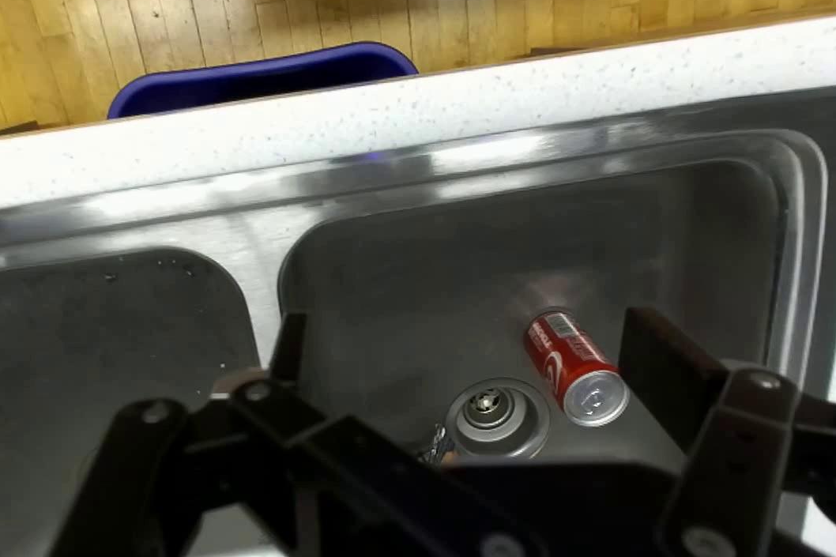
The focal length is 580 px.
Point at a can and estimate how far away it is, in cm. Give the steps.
Pixel: (589, 388)
Endpoints: (542, 313), (609, 422)
Span in the image = sqrt((609 - 542)^2 + (422 - 313)^2) = 128 px
Real span ≈ 11.4 cm
Distance from the camera = focal length * real span / span in the image = 580 * 11.4 / 128 = 51.7 cm
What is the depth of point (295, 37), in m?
1.125
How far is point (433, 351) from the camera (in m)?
0.560
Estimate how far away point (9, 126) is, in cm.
114.4
